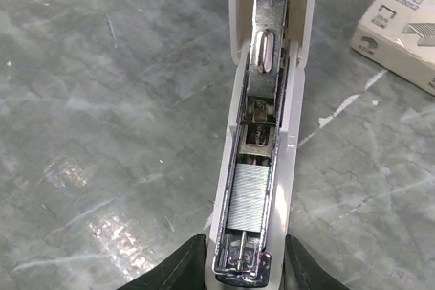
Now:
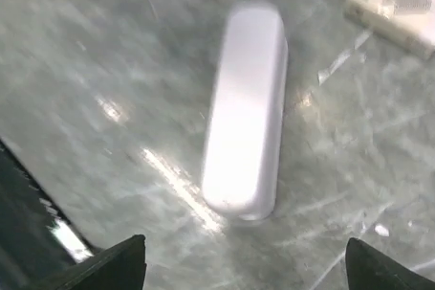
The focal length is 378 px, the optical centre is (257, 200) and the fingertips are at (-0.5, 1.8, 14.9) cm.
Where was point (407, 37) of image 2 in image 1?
[434, 76]
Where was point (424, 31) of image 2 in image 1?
out of view
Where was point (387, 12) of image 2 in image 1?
[410, 43]
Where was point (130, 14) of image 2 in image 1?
[79, 31]
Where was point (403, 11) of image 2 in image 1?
[430, 43]
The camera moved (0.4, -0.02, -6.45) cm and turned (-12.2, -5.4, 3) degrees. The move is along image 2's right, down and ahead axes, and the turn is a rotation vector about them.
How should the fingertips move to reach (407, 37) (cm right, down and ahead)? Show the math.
Same point in image 1: (434, 76)
Lens distortion: small
With the camera's turn undone = (434, 76) rotated by (12.2, 5.4, -3) degrees = (492, -44)
Shift in x = 492 - 407 = 85 px
Pixels from centre = 492 - 257 = 235 px
Depth = (focal length · move right - pixels from centre · move ahead) / shift = (378 · 0.4 - 235 · (-6.45)) / 85 = (151.2 - (-1515.75)) / 85 = 1666.95 / 85 = 19.6 cm
Right of the camera = (x - centre x) · depth / focal length = (407 - 257) · 19.6 / 378 = 7.8 cm
Down from the camera = (y - centre y) · depth / focal length = (37 - 200) · 19.6 / 378 = -8.5 cm
From the fingertips = (right, down, depth) - fingertips = (7.8, -8.5, 19.6) - (-0.5, 1.8, 14.9) = (8.3, -10.3, 4.7) cm
Between the fingers? no
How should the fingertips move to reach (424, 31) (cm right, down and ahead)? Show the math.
Same point in image 1: out of view, so can't triangulate
Estimated depth ≈ 19.0 cm
Right of the camera = (x - centre x) · depth / focal length = (424 - 257) · 19.0 / 378 = 8.4 cm
Down from the camera = (y - centre y) · depth / focal length = (31 - 200) · 19.0 / 378 = -8.5 cm
From the fingertips = (right, down, depth) - fingertips = (8.4, -8.5, 19.0) - (-0.5, 1.8, 14.9) = (8.9, -10.3, 4.1) cm
Between the fingers? no
